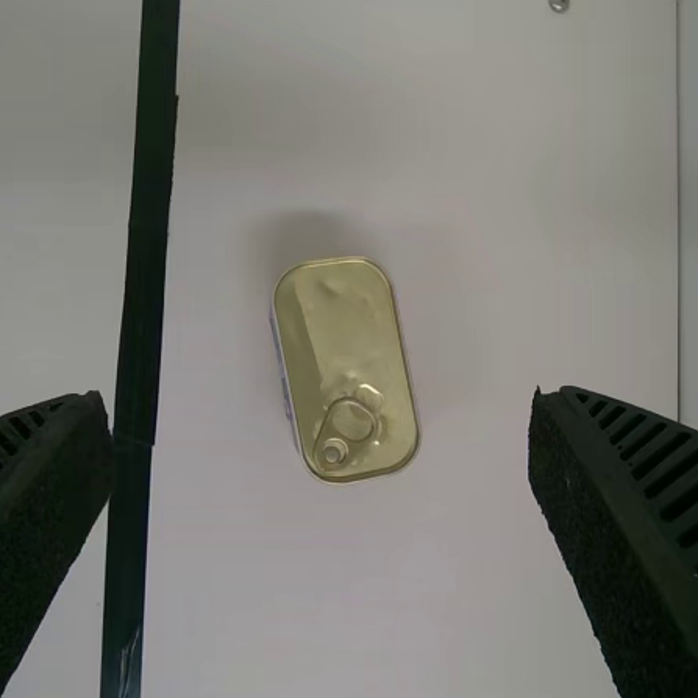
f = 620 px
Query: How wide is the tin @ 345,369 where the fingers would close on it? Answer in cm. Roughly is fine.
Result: 6
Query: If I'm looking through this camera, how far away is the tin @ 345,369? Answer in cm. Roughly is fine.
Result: 28
